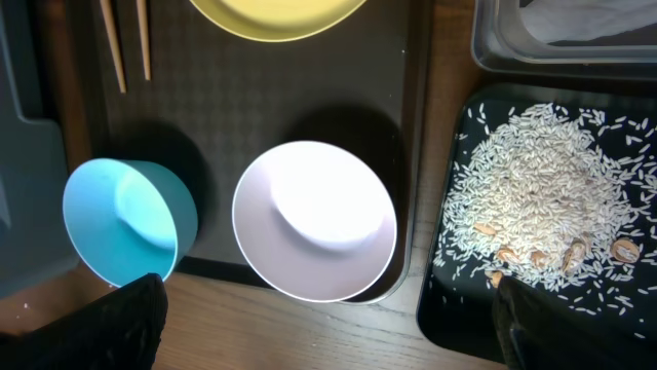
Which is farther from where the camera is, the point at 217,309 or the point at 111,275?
the point at 217,309

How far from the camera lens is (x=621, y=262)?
23.0 cm

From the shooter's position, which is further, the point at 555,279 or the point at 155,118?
the point at 155,118

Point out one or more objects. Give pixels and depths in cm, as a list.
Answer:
- white bowl (312, 222): 27.8 cm
- light-blue bowl (129, 222): 33.6 cm

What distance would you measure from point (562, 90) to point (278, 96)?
199 millimetres

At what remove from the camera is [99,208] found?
317 millimetres

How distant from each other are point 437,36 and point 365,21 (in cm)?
5.1

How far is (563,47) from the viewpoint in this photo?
0.676 feet

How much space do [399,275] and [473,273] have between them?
0.187ft

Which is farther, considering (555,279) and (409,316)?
(409,316)

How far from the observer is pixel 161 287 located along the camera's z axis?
3.72 inches

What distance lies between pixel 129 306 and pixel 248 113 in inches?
8.52

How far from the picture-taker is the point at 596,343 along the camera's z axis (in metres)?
0.061

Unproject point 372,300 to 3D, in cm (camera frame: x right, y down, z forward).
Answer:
(3.8, 9.7, 27.4)

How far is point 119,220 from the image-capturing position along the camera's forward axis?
335mm

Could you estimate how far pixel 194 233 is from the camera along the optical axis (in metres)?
0.308

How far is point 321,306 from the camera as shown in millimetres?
307

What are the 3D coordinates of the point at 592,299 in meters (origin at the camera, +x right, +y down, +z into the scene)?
(0.196, 0.085, 0.241)
